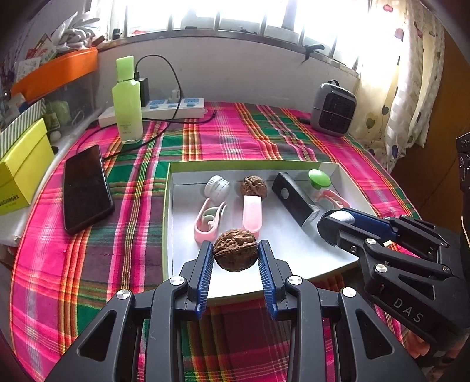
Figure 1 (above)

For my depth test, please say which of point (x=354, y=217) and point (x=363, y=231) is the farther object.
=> point (x=354, y=217)
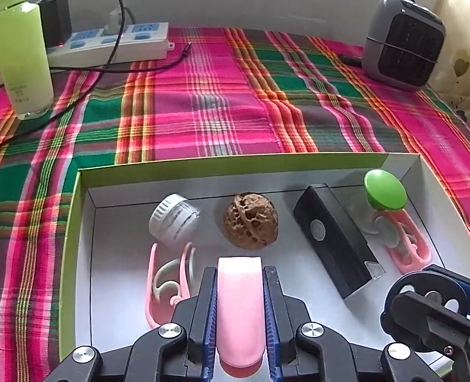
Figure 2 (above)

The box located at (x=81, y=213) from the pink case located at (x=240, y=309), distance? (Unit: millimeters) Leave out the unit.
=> 98
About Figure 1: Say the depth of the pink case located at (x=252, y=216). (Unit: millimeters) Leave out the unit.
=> 170
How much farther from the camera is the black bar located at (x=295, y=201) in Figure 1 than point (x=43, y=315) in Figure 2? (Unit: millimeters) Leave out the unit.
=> 79
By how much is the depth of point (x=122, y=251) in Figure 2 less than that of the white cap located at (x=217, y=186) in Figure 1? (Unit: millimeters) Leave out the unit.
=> 38
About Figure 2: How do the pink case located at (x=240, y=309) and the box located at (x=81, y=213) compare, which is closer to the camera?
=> pink case
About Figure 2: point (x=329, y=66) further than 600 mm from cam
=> No
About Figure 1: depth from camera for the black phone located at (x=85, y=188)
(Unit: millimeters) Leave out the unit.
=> 178
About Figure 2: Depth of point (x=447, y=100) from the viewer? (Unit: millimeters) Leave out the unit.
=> 539
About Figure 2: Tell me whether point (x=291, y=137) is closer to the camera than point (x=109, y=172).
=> No
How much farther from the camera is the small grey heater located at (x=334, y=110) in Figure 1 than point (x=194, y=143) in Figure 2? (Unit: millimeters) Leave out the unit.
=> 144
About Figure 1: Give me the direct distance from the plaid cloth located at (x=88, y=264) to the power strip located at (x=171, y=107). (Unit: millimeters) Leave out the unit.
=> 333
